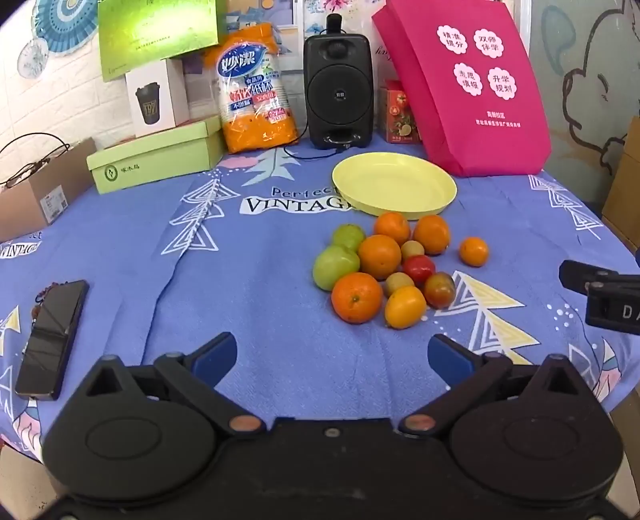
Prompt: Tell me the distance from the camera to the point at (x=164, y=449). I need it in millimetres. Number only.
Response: 45

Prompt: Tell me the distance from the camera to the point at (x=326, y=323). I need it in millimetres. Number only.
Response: 250

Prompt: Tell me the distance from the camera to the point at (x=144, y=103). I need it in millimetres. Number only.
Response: 440

